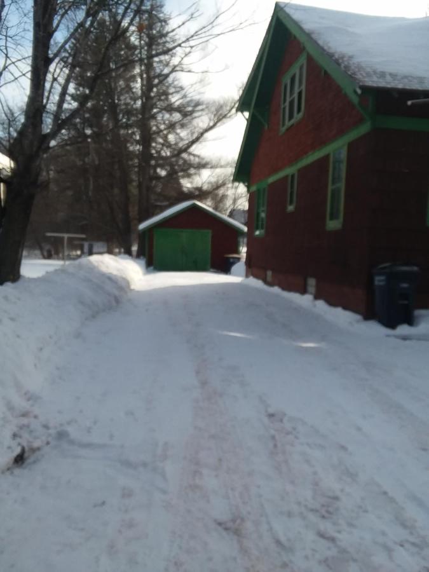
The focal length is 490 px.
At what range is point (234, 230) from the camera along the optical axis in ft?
95.0

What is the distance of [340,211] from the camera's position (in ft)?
32.9

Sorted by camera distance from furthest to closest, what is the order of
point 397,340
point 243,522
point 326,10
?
point 326,10 → point 397,340 → point 243,522

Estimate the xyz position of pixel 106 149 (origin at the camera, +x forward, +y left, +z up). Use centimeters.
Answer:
(3334, 737, 930)

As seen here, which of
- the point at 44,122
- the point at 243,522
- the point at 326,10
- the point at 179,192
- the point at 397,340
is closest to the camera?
the point at 243,522

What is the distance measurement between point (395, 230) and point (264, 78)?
9222mm

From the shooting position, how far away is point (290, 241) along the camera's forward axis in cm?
1366

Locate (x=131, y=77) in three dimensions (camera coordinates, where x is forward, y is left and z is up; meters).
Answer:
(14.09, 2.38, 6.00)

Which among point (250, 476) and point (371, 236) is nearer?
point (250, 476)

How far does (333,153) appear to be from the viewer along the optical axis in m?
10.6

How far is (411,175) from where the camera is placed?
8.63m

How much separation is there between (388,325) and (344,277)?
1.83 meters

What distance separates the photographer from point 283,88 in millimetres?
14625

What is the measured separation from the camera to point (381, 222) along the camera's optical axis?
864cm

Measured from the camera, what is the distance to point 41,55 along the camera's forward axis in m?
8.35

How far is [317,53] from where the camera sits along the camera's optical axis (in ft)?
34.3

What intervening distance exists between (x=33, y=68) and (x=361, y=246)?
21.5 ft

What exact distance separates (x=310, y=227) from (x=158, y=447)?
29.4 feet

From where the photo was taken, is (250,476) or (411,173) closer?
(250,476)

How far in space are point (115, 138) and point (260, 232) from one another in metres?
18.5

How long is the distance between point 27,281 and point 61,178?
89.8 ft

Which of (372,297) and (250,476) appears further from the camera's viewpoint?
(372,297)

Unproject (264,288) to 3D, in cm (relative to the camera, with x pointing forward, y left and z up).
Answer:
(1534, -158, -9)
